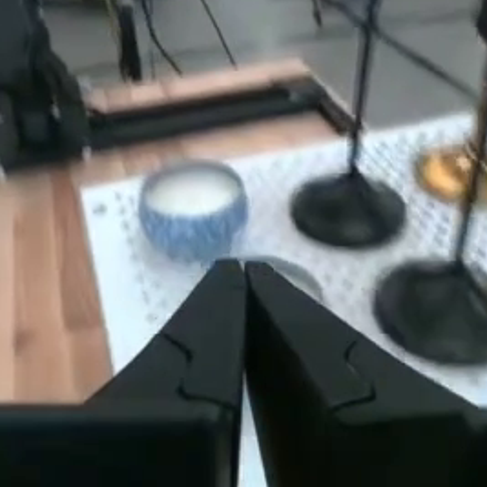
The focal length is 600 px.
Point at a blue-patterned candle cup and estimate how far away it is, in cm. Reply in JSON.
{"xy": [192, 210], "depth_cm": 32.3}
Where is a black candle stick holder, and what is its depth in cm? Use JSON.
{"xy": [447, 310], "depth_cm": 26.9}
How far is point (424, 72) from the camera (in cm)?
269.1
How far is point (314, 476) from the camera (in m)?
0.06
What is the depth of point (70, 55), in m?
3.12
